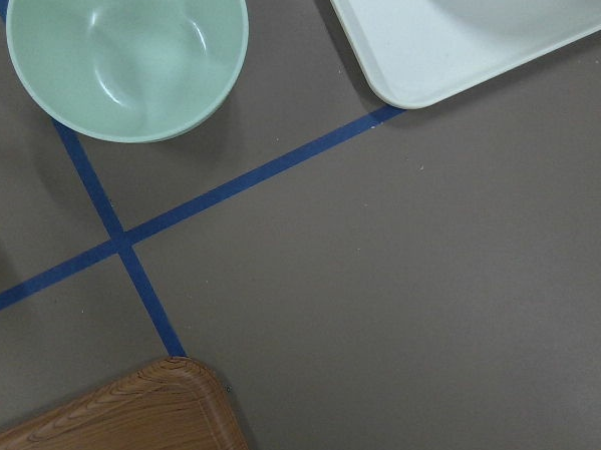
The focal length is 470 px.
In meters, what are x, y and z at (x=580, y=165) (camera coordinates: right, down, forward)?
(0.205, -0.043, 0.342)

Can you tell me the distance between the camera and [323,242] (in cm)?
32.3

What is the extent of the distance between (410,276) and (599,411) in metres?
0.170

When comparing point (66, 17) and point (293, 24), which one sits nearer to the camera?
point (66, 17)

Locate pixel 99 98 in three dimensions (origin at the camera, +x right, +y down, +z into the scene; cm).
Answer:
(-12.8, -8.1, 29.6)

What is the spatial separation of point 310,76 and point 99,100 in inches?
5.53

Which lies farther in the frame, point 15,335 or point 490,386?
point 490,386

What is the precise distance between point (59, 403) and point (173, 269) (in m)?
0.113

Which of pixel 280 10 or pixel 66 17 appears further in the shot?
pixel 280 10

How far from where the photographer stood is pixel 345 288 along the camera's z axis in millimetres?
323

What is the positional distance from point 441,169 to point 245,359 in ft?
0.625

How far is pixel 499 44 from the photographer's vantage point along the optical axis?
13.30 inches

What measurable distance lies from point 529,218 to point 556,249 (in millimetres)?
30

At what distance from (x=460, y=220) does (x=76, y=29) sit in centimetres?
28.5

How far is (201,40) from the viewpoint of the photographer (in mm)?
307

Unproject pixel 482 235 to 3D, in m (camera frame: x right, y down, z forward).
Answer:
(0.129, 0.007, 0.333)

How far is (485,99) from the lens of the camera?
1.106 ft

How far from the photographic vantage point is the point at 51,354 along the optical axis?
11.94 inches

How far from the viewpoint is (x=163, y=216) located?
31.4 cm

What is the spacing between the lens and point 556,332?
0.334 m

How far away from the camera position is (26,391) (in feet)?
0.986
